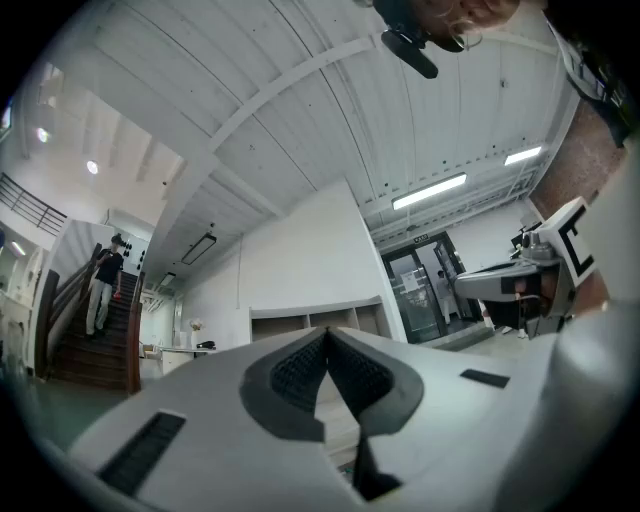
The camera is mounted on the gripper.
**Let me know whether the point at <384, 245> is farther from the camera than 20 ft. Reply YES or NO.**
NO

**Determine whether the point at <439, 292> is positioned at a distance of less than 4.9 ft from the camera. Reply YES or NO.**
NO

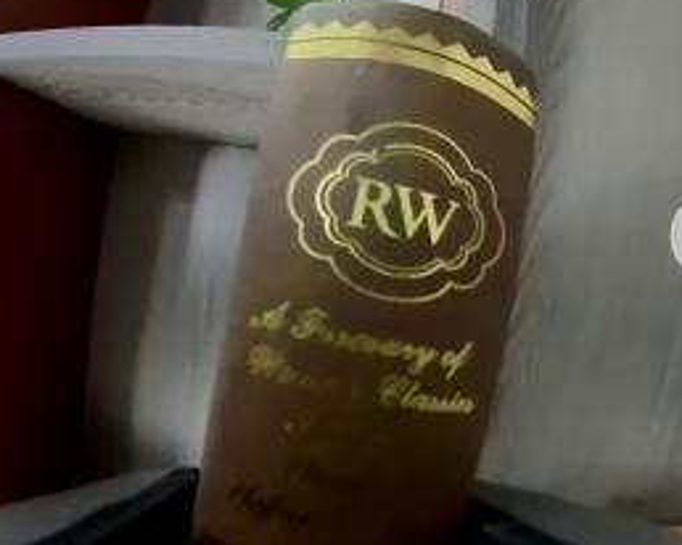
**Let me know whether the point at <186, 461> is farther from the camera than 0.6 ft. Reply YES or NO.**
YES

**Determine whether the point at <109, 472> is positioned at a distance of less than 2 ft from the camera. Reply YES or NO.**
YES

